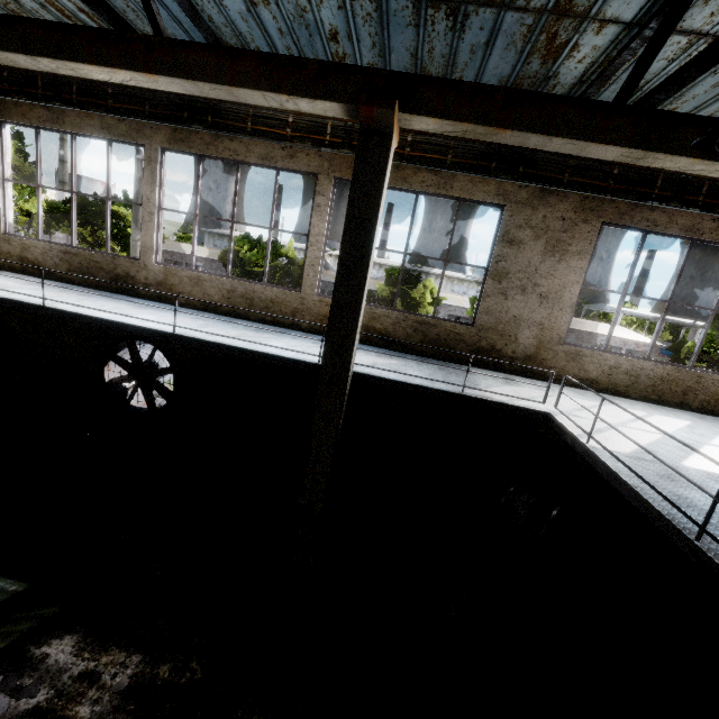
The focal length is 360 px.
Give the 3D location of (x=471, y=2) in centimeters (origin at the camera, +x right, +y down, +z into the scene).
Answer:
(155, -496, 500)

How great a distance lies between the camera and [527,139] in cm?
483

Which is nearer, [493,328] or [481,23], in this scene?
[481,23]

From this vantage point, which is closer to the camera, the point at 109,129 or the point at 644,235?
the point at 644,235

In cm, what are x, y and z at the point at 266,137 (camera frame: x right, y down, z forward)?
(-201, -481, 780)

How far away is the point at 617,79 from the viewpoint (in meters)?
5.96

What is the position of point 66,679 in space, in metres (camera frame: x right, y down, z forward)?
(-3.77, 4.11, 4.62)

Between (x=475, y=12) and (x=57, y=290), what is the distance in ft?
31.7

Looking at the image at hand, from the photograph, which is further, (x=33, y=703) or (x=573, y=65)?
(x=573, y=65)

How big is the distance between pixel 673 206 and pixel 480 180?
3.81 metres

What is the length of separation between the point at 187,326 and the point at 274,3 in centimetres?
559

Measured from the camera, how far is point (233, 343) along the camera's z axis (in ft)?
21.2

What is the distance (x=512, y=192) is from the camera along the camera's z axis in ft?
24.7

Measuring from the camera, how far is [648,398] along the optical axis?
8.07 meters

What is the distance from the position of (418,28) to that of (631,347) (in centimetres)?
3051

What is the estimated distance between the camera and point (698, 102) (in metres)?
6.16

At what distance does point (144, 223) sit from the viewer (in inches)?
338

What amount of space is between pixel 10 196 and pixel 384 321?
10012 millimetres

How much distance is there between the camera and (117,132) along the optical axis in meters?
8.23

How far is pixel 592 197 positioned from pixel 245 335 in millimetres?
7636

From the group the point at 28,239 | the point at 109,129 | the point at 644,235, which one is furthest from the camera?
the point at 28,239

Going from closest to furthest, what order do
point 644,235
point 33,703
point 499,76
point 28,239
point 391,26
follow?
1. point 33,703
2. point 391,26
3. point 499,76
4. point 644,235
5. point 28,239

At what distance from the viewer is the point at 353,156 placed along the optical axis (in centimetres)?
775
